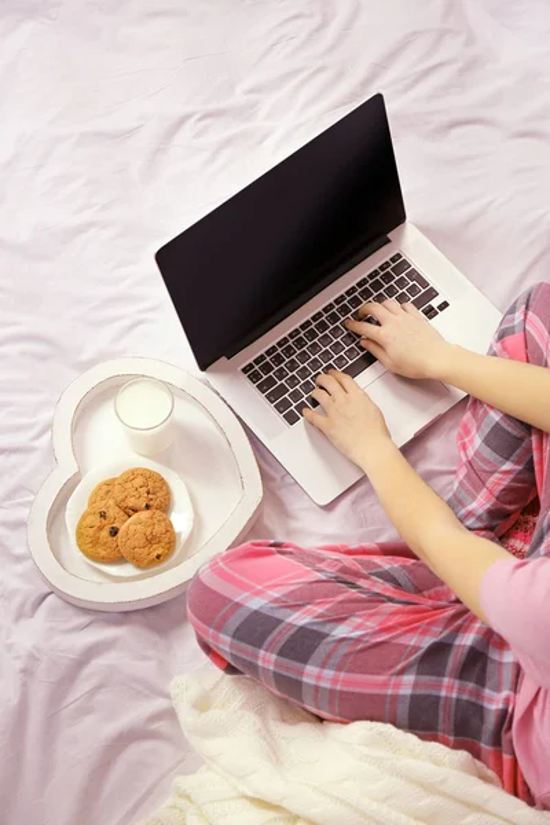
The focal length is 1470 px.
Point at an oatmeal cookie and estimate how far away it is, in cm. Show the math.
Position in the image: (147, 538)
Opposite edges: (127, 560), (168, 519)
Size in the image = √((168 − 127)² + (560 − 519)²) = 58 px
Actual size ≈ 7.5 cm
Depth = focal length × actual size ÷ size in the image = 1470 × 7.5 ÷ 58 = 190.1 cm
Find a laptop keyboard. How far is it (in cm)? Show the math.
Position in the image: (333, 338)
Opposite edges: (261, 393), (418, 272)
Size in the image = √((418 − 261)² + (393 − 272)²) = 198 px
Actual size ≈ 27.2 cm
Depth = focal length × actual size ÷ size in the image = 1470 × 27.2 ÷ 198 = 201.9 cm
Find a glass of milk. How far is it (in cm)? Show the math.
Position in the image: (146, 414)
Opposite edges: (139, 378), (154, 454)
Size in the image = √((154 − 139)² + (454 − 378)²) = 77 px
Actual size ≈ 10.2 cm
Depth = focal length × actual size ÷ size in the image = 1470 × 10.2 ÷ 77 = 194.7 cm
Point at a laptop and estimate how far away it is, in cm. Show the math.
Position in the image: (310, 288)
Opposite edges: (299, 483), (340, 120)
Size in the image = √((340 − 299)² + (483 − 120)²) = 365 px
Actual size ≈ 49.6 cm
Depth = focal length × actual size ÷ size in the image = 1470 × 49.6 ÷ 365 = 199.8 cm
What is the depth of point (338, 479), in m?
1.973
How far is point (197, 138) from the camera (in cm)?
219.4
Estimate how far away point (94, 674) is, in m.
1.896
